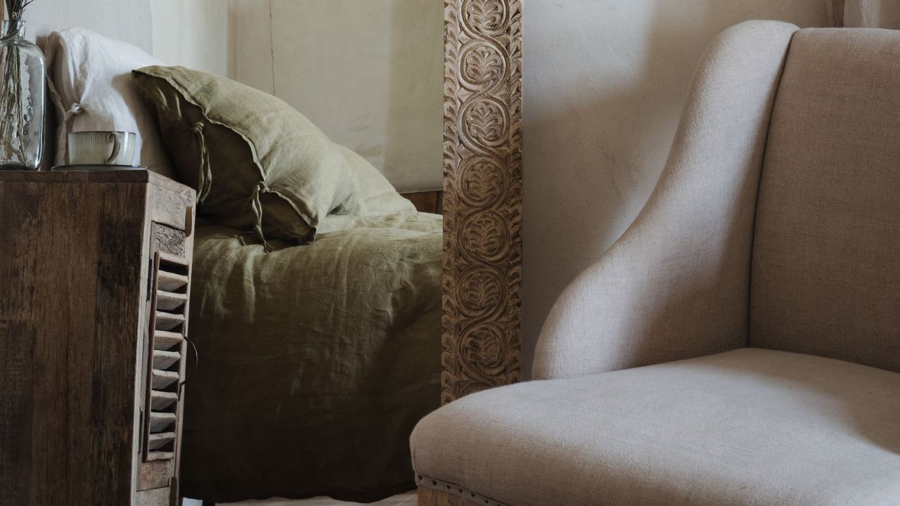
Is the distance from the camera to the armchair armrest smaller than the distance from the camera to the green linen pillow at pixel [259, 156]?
Yes
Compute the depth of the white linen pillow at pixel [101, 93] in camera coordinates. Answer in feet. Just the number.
7.0
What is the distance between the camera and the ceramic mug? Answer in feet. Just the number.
6.4
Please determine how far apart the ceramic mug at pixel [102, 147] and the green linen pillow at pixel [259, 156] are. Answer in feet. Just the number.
1.0
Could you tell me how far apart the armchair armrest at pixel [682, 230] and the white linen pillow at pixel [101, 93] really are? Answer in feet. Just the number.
3.5
